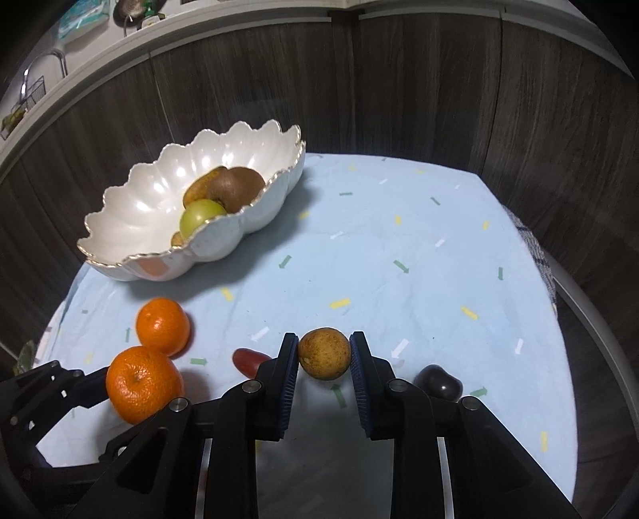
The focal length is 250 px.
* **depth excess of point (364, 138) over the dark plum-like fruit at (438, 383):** 44.6 centimeters
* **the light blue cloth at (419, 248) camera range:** 20.5 centimeters
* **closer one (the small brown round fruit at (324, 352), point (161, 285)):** the small brown round fruit at (324, 352)
